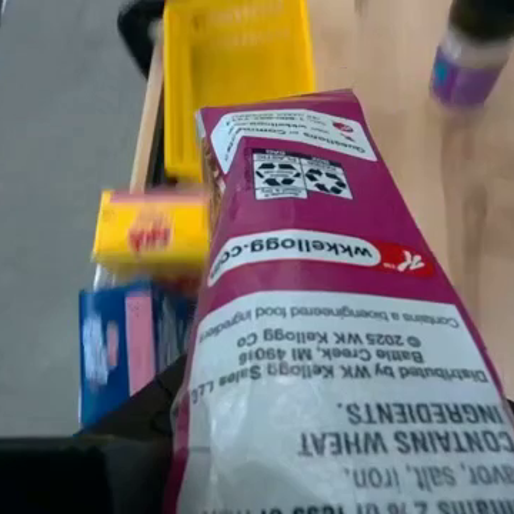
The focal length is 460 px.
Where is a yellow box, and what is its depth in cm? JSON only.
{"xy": [152, 223], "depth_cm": 23.6}
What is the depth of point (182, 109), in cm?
35.9
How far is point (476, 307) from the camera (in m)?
0.324
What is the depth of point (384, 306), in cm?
6.9
